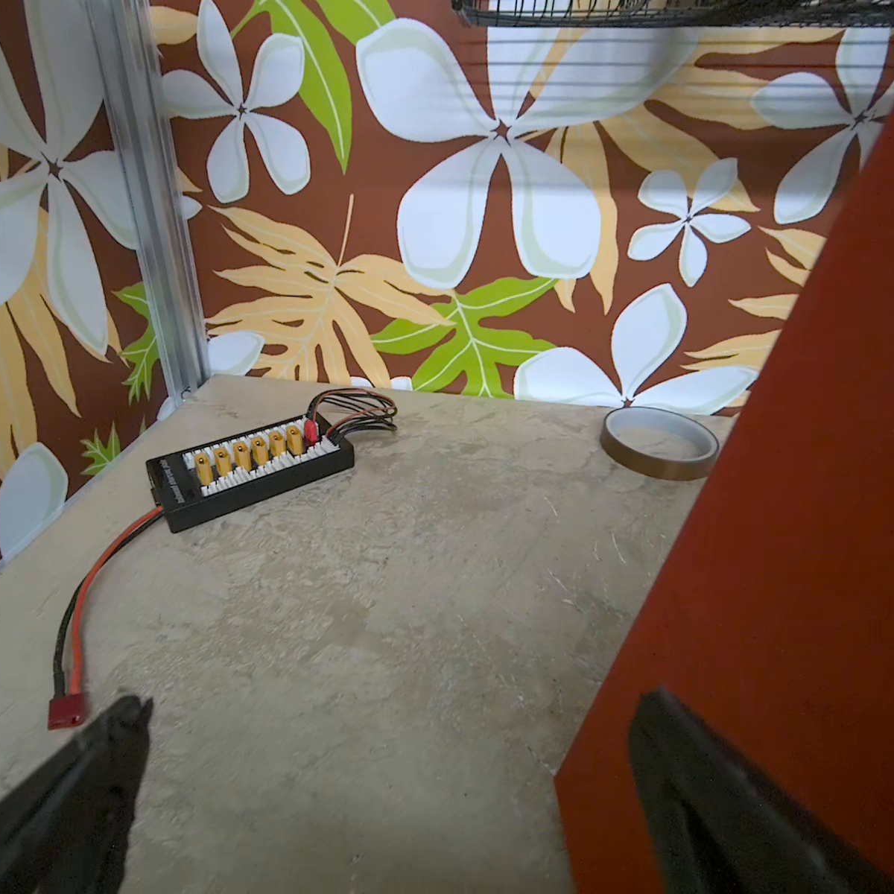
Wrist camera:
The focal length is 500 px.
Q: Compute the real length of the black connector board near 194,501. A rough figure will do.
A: 111 mm
